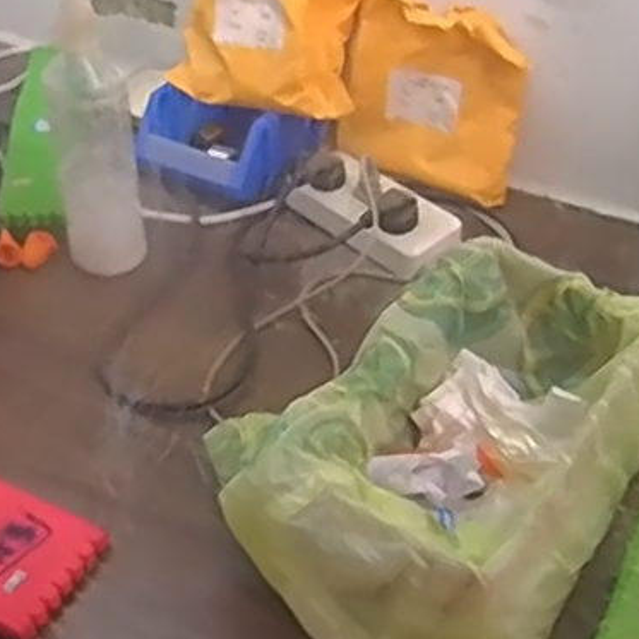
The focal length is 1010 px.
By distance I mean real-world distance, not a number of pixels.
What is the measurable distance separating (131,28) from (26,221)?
0.287 metres

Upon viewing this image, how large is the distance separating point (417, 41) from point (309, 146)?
16.0 cm

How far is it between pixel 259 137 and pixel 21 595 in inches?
17.64

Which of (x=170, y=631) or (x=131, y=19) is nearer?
(x=170, y=631)

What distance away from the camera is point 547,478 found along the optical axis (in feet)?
1.791

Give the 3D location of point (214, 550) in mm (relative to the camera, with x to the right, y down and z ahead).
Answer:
(-64, 143, 629)

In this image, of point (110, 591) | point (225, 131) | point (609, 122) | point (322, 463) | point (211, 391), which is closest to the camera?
point (322, 463)

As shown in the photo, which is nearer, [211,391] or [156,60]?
[211,391]

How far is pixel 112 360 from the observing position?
0.743 meters

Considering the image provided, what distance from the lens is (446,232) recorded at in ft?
2.761

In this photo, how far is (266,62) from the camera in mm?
870

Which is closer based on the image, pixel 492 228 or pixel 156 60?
pixel 492 228

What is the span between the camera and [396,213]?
818 mm

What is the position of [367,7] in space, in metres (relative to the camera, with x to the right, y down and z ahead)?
(0.042, -0.275, 0.878)

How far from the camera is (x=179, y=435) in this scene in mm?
701

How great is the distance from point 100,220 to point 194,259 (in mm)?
82

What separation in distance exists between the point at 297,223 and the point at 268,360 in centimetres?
17.9

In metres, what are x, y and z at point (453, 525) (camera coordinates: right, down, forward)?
(0.079, 0.121, 0.594)

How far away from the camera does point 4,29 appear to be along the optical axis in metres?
1.151

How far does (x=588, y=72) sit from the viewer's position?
0.840m

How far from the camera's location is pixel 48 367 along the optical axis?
2.501 ft

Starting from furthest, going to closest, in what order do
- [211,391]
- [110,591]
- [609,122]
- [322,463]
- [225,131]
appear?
[225,131] → [609,122] → [211,391] → [110,591] → [322,463]

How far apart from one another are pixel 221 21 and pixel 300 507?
500mm
